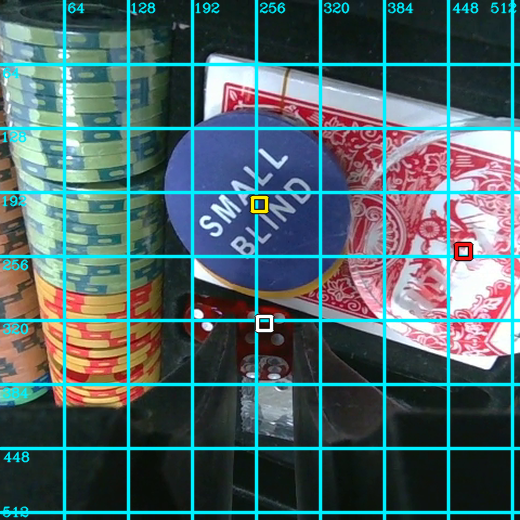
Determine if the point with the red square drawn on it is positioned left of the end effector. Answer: No
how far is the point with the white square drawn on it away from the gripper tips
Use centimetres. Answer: 0.1 cm
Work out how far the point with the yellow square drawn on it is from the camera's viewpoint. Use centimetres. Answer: 11.4 cm
